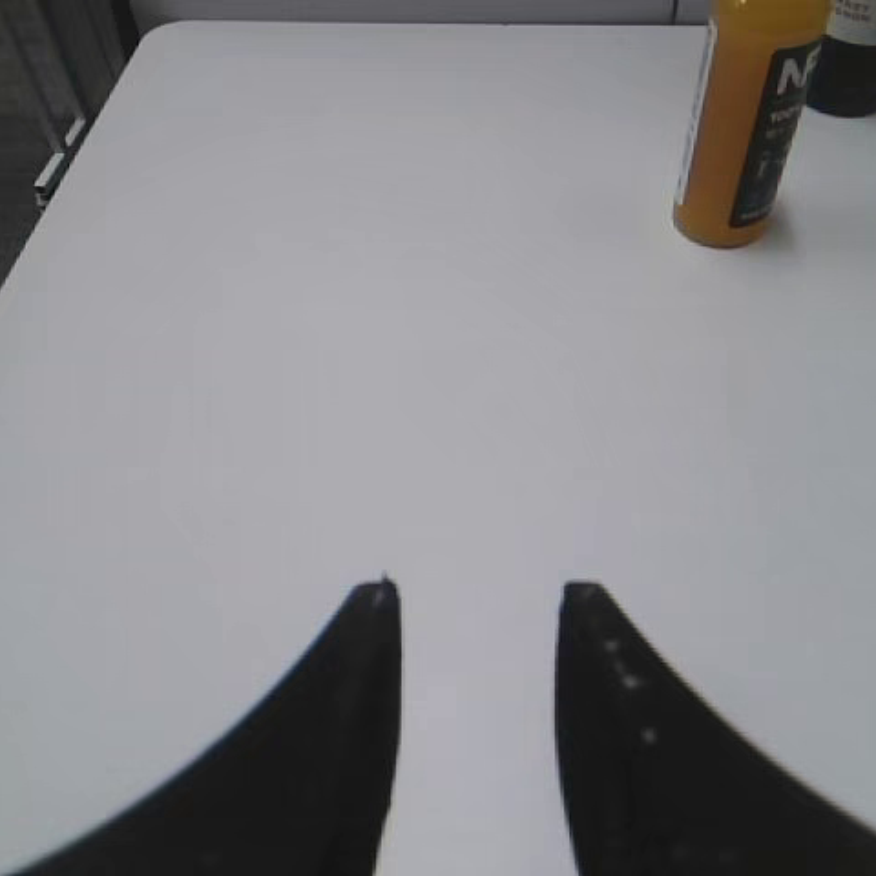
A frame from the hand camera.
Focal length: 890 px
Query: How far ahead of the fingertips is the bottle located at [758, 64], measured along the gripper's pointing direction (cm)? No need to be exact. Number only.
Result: 31
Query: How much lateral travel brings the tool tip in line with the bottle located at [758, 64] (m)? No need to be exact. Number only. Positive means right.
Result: 0.12
